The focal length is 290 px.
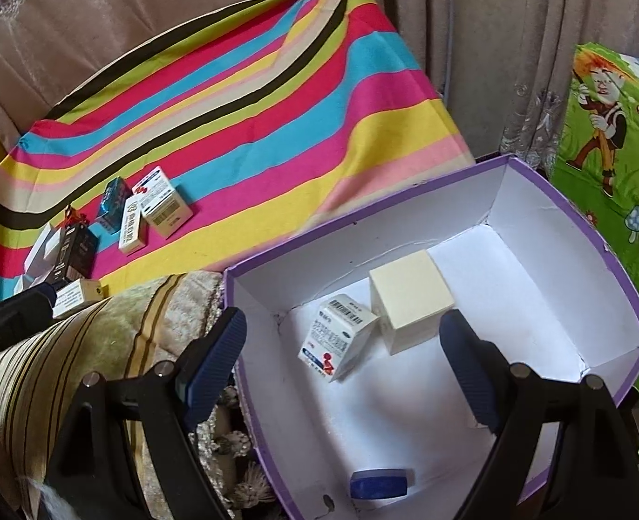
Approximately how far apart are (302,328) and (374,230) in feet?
0.423

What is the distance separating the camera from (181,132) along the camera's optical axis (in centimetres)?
37.9

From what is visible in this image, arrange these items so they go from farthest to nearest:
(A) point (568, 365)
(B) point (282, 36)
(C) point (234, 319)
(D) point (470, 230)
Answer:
(B) point (282, 36), (D) point (470, 230), (A) point (568, 365), (C) point (234, 319)

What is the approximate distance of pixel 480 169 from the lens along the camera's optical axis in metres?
0.229

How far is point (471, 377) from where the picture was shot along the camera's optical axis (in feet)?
0.253

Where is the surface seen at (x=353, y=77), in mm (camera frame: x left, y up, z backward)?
(-31, 180, -242)

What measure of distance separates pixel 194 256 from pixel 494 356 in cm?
24.0

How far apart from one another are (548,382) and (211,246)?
25.3cm

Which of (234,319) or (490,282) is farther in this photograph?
(490,282)

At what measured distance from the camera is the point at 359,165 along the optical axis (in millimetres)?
216

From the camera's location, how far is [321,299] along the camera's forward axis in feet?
1.030

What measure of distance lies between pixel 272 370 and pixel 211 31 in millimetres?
678

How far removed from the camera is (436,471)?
20.0cm

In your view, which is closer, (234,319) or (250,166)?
(234,319)

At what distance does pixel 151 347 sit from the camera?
0.152 metres

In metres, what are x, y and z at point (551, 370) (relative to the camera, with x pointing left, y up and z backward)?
(-0.240, -0.126, -0.213)

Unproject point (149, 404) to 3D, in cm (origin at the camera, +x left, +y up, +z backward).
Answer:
(4.6, -4.0, -6.0)

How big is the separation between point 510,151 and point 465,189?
900 millimetres

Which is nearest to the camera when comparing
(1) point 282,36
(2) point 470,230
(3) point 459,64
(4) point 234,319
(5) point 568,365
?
(4) point 234,319

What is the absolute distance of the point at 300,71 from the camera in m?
0.350

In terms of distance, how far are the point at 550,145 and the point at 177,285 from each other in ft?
3.615

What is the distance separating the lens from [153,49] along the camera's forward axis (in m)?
0.456

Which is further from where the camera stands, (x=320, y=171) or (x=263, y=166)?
(x=263, y=166)
